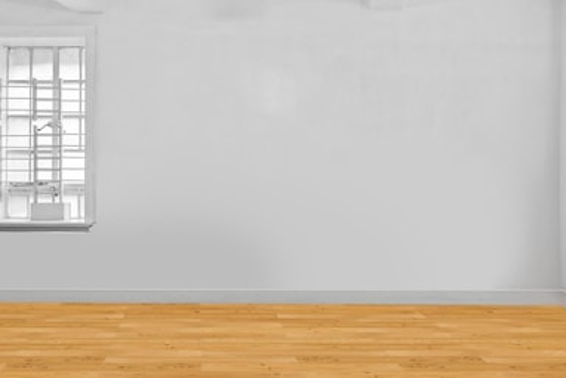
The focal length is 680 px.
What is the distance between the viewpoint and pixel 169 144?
5.50 meters

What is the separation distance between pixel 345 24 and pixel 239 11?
0.86 metres

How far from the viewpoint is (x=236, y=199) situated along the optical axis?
548 cm

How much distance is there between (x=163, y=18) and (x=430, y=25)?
7.00 ft

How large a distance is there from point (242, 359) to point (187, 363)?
0.30 meters

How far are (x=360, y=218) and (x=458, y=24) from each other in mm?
1738

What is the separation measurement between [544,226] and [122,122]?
3.46 m

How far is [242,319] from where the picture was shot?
194 inches

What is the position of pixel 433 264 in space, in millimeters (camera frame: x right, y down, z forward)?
(1203, 604, 5359)

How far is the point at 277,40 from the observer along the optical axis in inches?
213

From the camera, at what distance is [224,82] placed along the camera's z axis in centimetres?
545

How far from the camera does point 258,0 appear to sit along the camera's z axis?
5398mm

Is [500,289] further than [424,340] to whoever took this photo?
Yes

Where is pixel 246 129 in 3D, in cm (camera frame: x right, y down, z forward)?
(-29, -48, 546)

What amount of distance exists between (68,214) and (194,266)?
111 cm

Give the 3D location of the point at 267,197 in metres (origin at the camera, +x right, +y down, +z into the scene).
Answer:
(-0.12, 0.07, 5.46)

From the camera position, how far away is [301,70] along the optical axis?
5.40 m

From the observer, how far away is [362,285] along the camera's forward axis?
541 cm

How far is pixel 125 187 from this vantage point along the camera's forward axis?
18.2 feet

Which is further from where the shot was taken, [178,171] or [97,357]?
[178,171]
